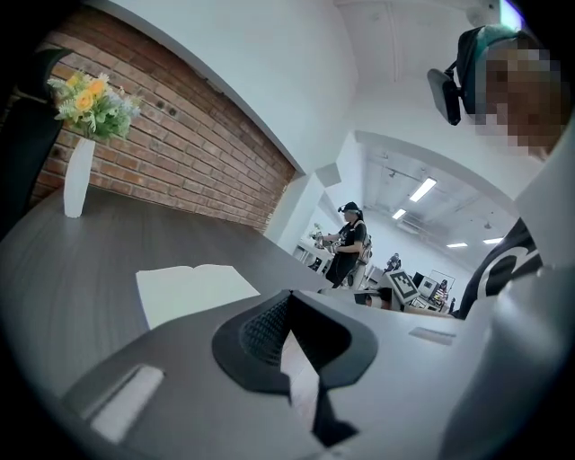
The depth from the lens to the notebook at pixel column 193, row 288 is 254 mm.
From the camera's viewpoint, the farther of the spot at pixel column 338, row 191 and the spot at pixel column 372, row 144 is the spot at pixel column 338, row 191.
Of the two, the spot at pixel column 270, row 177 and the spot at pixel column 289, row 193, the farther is the spot at pixel column 289, row 193.
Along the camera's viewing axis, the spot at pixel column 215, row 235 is 592 mm out.
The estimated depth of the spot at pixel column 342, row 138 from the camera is 1093 mm.
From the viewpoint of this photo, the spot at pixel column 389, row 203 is 4209 mm away.
